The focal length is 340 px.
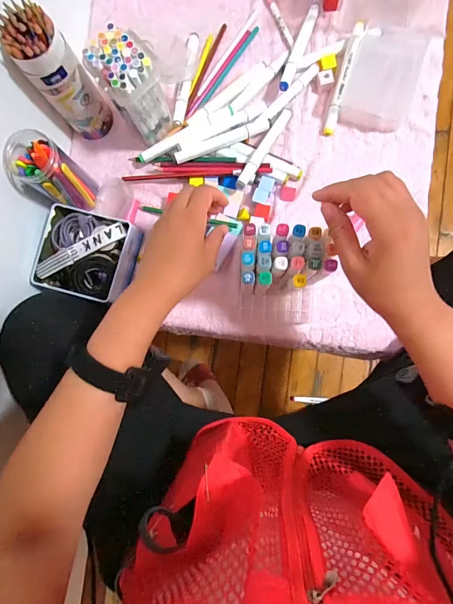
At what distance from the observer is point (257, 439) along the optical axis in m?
0.453

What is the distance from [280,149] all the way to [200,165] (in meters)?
0.125

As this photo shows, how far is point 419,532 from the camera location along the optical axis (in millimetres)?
349

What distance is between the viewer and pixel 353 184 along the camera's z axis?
0.927 ft

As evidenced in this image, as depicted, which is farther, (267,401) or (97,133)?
(267,401)

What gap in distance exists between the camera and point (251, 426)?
1.525 ft

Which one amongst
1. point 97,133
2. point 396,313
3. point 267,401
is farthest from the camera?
point 267,401

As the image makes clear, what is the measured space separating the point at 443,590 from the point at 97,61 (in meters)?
0.674

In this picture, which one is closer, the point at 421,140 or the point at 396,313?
the point at 396,313

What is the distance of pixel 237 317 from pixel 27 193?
1.099 feet

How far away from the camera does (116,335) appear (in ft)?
1.024

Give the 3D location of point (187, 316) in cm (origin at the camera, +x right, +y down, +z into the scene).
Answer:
(-6.0, 2.2, 51.0)

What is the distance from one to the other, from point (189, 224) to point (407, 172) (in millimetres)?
361

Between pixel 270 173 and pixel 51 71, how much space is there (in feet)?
0.984

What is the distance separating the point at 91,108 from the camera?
1.558 ft

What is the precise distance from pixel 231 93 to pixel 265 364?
69.4 centimetres

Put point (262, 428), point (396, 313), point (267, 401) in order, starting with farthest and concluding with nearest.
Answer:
point (267, 401)
point (262, 428)
point (396, 313)

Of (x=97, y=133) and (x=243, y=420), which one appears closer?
(x=243, y=420)

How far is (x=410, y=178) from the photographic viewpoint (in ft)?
1.631

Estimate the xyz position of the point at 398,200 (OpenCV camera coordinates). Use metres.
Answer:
(0.139, -0.083, 0.272)

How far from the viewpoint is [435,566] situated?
343mm

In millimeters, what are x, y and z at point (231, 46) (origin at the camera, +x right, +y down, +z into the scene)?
(8, -399, 525)

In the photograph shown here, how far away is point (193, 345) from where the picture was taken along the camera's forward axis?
0.972 metres
